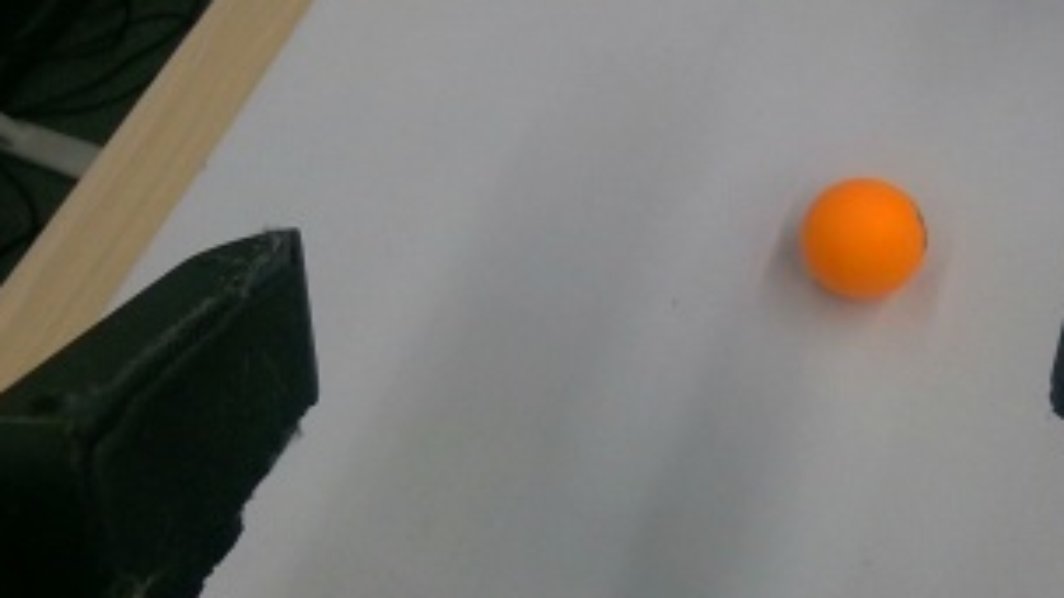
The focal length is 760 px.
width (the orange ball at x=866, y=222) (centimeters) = 3.8
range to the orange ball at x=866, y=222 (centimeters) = 24.3
